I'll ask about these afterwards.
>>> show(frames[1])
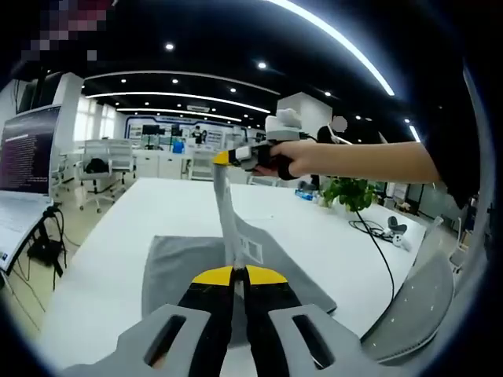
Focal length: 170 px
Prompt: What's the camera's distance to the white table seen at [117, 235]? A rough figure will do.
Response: 0.4 meters

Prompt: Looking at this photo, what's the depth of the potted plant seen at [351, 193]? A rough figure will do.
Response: 0.8 meters

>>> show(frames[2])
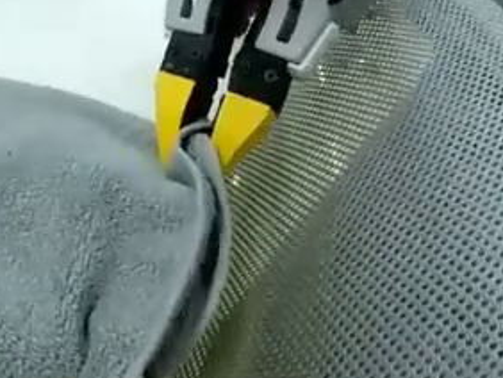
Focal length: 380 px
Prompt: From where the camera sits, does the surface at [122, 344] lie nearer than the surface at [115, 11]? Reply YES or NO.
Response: YES

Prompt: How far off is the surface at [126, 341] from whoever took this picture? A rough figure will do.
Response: 0.1 meters

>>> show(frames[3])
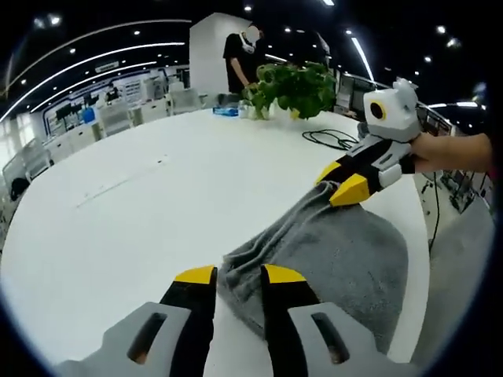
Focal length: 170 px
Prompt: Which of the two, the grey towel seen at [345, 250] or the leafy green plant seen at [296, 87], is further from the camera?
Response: The leafy green plant

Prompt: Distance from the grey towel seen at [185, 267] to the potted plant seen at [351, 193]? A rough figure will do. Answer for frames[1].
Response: 0.9 meters

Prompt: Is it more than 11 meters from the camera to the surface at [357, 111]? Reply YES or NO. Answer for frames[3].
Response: NO

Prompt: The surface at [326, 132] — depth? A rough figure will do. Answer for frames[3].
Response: 0.6 meters

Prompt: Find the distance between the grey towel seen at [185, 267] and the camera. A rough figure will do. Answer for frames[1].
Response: 0.3 meters

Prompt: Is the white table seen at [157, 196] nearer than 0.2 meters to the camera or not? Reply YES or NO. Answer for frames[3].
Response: NO

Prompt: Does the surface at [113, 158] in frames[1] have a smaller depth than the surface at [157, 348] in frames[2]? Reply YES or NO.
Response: NO

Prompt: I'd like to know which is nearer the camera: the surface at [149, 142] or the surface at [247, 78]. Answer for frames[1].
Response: The surface at [247, 78]

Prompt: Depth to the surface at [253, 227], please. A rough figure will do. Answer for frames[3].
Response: 0.2 meters

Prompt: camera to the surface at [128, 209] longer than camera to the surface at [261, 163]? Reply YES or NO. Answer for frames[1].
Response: YES

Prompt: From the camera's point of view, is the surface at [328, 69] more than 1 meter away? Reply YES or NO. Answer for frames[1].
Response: YES

